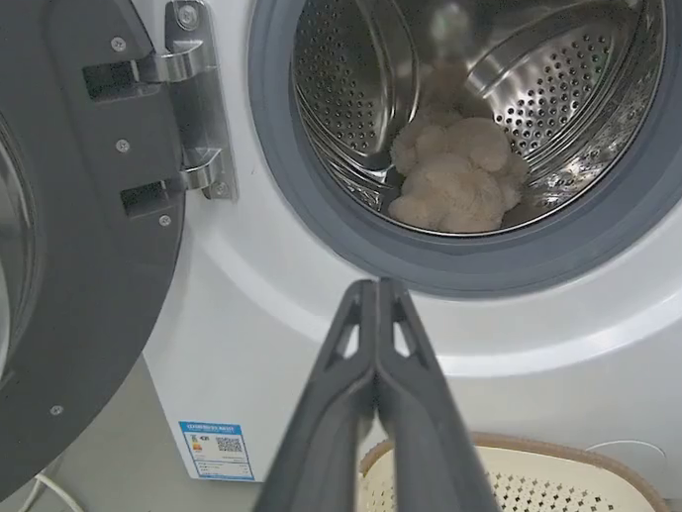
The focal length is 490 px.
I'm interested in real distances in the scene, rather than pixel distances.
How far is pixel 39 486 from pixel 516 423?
595 mm

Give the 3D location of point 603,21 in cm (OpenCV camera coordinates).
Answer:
(35.2, -31.9, 61.9)

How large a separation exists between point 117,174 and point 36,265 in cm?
7.2

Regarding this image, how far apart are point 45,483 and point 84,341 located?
1.396ft

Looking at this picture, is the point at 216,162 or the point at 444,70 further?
the point at 444,70

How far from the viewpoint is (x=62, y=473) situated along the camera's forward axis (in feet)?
2.14

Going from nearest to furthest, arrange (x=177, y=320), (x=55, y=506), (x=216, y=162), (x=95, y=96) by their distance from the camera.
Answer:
(x=95, y=96) → (x=216, y=162) → (x=177, y=320) → (x=55, y=506)

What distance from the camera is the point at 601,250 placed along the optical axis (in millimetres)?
379

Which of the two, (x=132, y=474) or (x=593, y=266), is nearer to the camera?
(x=593, y=266)

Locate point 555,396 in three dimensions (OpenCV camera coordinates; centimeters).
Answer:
(20.8, 13.9, 45.1)

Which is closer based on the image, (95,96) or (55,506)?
(95,96)

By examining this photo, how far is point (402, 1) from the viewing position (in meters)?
0.63

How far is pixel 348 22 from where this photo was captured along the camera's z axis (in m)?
0.66

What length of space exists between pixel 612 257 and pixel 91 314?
0.40 meters

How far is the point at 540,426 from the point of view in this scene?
1.568 feet

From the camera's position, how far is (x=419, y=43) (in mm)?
656

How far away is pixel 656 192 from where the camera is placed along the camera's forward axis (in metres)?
0.35

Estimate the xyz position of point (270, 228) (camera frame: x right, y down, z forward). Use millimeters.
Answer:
(-60, -23, 413)

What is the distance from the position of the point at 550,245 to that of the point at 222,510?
0.49m

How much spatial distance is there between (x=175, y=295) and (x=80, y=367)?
0.10 m

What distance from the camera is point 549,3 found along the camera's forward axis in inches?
24.09

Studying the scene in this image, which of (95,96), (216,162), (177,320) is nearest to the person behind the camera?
(95,96)

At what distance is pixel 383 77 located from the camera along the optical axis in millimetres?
692
